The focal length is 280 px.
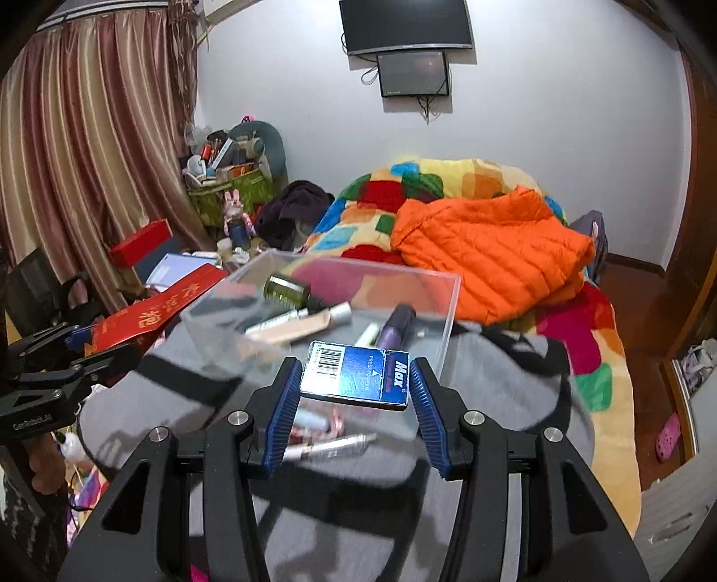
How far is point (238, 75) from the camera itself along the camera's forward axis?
143.0cm

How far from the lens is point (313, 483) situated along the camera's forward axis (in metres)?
0.18

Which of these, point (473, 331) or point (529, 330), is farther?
point (529, 330)

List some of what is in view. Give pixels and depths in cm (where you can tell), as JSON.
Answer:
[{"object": "grey-and-black blanket", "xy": [507, 372], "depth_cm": 23.8}, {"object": "clear rectangular plastic bin", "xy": [442, 314]}, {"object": "barcode", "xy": [328, 362], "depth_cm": 12.1}]

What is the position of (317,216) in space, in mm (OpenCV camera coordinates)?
(-132, -301, 1003)

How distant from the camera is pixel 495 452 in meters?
0.06

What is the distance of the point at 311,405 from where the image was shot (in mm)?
227

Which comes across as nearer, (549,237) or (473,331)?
(473,331)

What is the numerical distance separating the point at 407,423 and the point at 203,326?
0.678ft

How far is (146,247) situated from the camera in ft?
2.99

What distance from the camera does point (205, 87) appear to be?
152.5 centimetres

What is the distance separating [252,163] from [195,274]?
5.990 ft

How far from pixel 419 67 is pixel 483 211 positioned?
1.20 metres

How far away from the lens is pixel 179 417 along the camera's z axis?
0.753 ft

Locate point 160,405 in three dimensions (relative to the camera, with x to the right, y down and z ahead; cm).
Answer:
(-21.6, 12.2, 23.9)

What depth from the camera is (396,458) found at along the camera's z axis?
0.631 feet

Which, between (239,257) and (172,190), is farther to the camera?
(172,190)

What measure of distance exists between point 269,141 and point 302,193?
0.97 metres
